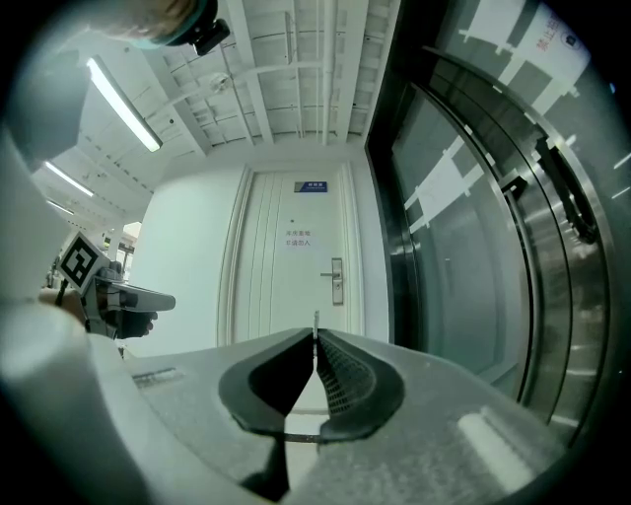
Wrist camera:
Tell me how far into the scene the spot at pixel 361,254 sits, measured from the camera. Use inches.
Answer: approximately 41.4 inches
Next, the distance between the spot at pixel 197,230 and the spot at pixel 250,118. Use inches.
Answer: approximately 52.4 inches
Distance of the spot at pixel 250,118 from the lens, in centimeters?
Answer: approximately 124.0 centimeters
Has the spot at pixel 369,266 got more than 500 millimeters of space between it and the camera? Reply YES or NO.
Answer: YES
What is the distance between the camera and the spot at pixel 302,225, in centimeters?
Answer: approximately 117.0 centimeters
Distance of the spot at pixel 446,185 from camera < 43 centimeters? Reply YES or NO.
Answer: NO
